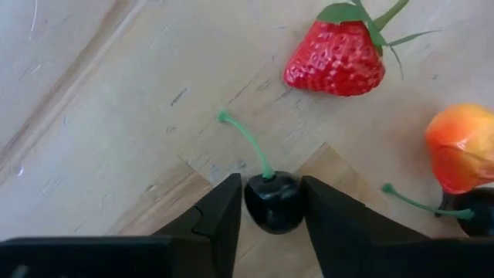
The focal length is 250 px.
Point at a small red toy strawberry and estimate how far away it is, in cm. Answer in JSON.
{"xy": [335, 66], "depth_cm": 7.9}
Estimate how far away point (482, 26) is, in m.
0.103
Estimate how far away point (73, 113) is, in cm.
10.4
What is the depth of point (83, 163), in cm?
10.7
